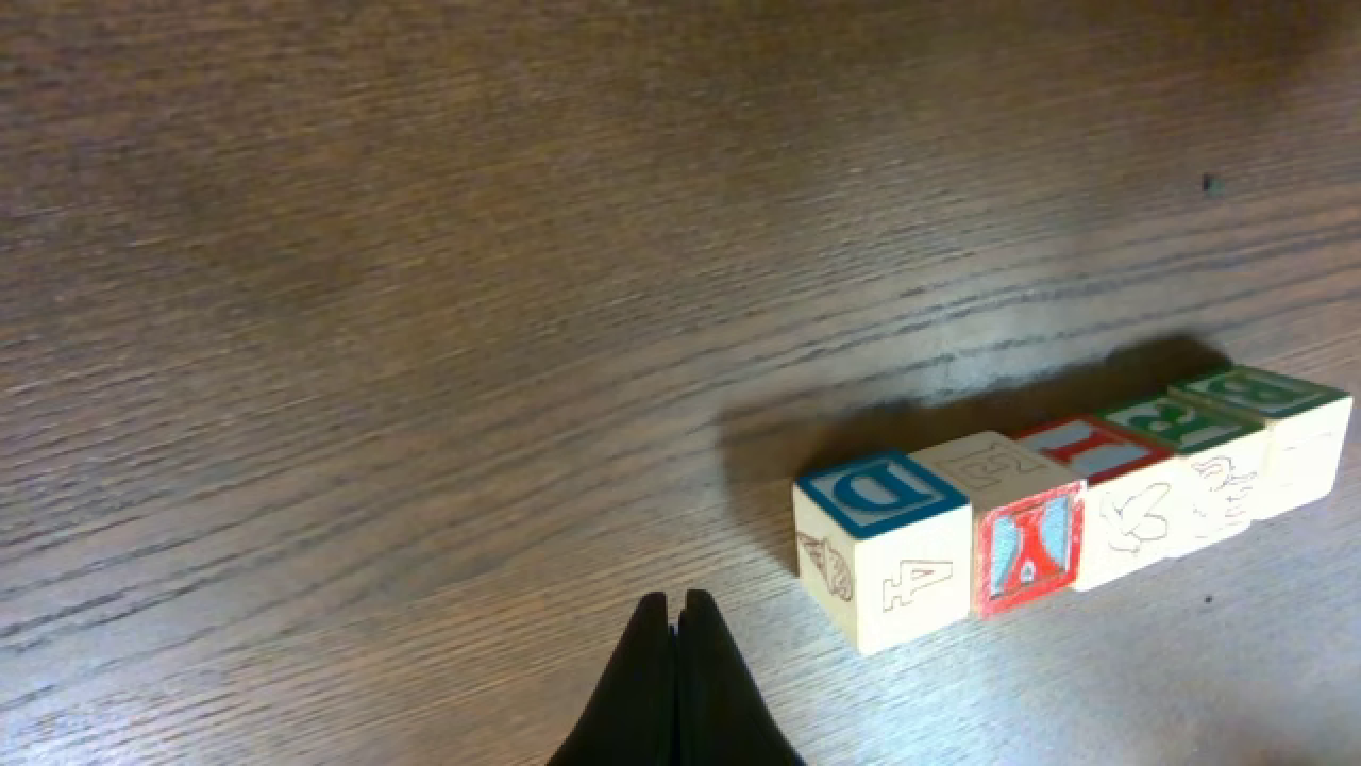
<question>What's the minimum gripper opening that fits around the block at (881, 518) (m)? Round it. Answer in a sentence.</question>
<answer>In reality, the block at (881, 518) is 0.04 meters wide.</answer>
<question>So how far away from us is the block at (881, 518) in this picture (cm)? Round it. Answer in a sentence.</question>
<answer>Measured from the camera, the block at (881, 518) is 15 centimeters away.</answer>
